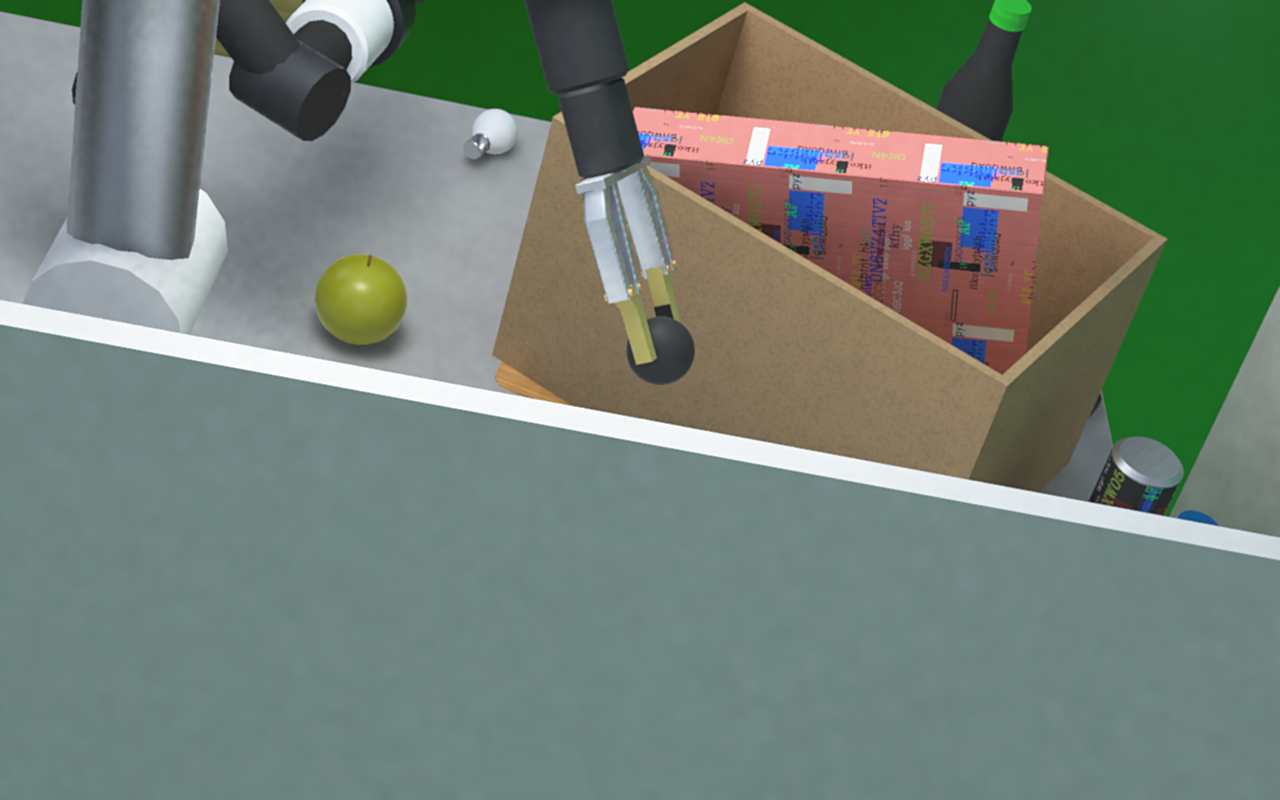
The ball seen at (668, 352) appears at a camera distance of 166 cm.
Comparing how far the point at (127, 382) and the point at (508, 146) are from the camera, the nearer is the point at (127, 382).
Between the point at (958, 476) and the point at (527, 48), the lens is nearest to the point at (958, 476).
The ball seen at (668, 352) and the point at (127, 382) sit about 36 cm from each other.
